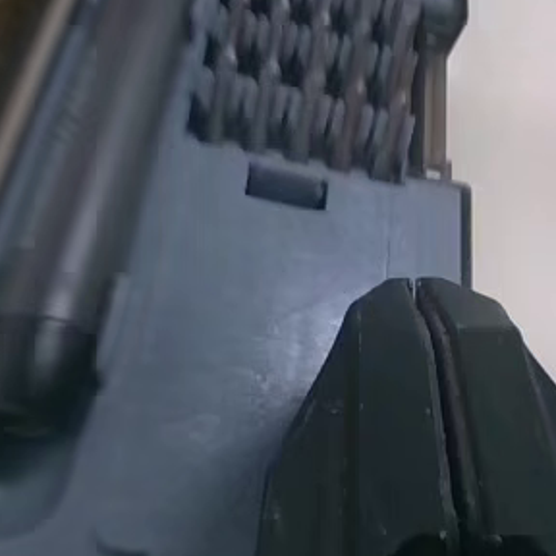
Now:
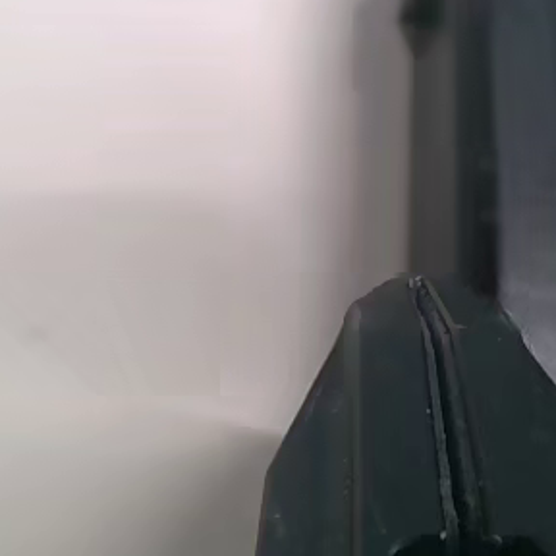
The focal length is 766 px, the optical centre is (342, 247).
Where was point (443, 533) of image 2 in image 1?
on the gripper
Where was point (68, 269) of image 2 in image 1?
out of view
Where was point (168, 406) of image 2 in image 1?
out of view
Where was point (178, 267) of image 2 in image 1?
out of view
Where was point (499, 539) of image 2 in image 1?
on the gripper
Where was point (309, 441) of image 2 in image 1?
on the gripper
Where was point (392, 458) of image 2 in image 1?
on the gripper
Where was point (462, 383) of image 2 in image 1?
on the gripper
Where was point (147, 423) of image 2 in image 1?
out of view
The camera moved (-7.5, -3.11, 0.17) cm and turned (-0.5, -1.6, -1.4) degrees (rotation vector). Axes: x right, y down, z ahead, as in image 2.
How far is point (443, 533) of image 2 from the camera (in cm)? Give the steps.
In image 1: it moves with the camera, so can't triangulate
Estimated depth ≈ 5.5 cm
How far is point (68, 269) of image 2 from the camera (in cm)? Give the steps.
In image 1: out of view, so can't triangulate
Estimated depth ≈ 11.5 cm
